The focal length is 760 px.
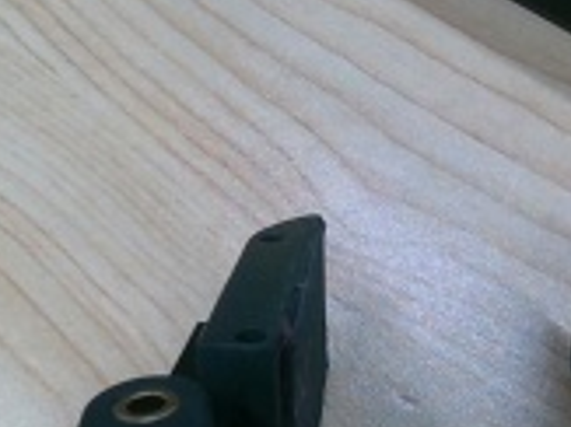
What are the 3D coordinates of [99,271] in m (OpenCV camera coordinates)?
(-0.028, 0.009, 0.122)

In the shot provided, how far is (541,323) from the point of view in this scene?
0.354 ft

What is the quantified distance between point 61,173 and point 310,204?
0.139 feet

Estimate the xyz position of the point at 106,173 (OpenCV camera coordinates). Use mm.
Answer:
(-29, -6, 132)

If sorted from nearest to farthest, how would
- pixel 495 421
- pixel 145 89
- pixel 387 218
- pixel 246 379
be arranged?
1. pixel 246 379
2. pixel 495 421
3. pixel 387 218
4. pixel 145 89

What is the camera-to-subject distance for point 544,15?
14.1cm

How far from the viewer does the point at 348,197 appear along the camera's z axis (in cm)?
12.4

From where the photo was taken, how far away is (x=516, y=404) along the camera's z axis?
10.2 cm

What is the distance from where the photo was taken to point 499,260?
0.114m

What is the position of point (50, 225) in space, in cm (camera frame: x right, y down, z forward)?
(-3.7, 0.2, 12.8)

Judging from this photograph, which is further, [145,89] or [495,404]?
[145,89]

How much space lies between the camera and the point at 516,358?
105mm

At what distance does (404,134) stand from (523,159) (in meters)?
0.021

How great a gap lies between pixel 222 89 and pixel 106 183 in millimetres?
27

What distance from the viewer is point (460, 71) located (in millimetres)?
136

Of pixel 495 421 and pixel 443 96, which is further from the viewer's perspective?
pixel 443 96

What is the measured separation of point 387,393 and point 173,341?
1.27 inches

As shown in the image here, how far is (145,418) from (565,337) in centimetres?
6.6

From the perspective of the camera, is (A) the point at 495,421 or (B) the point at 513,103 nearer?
(A) the point at 495,421

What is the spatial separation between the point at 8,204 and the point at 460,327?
7.6 cm

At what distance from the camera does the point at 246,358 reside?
0.070 meters

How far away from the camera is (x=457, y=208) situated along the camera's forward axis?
4.74 inches

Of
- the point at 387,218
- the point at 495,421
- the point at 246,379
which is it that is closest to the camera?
the point at 246,379
